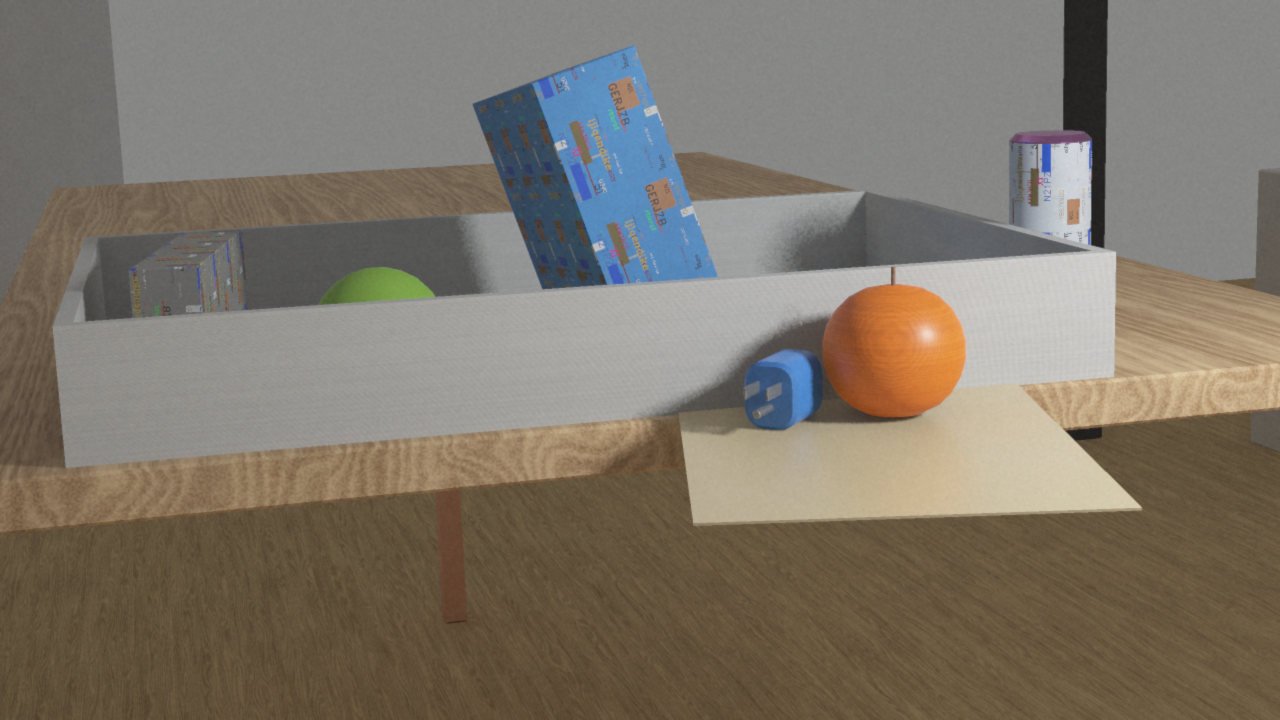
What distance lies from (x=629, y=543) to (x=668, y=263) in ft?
8.269

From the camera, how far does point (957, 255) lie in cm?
131.3

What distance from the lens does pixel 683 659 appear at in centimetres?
295.6

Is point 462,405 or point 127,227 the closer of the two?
point 462,405

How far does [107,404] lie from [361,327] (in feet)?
0.451

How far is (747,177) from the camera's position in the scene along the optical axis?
7.823ft

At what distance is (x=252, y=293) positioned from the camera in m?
1.380

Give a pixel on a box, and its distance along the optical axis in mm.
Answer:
(594, 177), 1086 mm

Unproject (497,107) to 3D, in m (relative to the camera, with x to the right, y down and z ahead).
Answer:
(-0.090, -0.160, 1.195)

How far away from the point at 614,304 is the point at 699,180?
134.2 cm

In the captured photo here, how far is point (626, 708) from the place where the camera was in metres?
2.761

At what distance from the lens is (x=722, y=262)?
57.55 inches

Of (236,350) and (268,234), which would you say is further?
(268,234)

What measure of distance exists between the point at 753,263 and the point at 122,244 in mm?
473

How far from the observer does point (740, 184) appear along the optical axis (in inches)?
90.62

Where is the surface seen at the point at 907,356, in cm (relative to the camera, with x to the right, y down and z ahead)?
(14.1, -0.2, 99.3)

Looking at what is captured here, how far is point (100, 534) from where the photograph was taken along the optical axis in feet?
12.376

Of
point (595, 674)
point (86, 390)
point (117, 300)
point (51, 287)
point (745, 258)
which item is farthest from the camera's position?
point (595, 674)
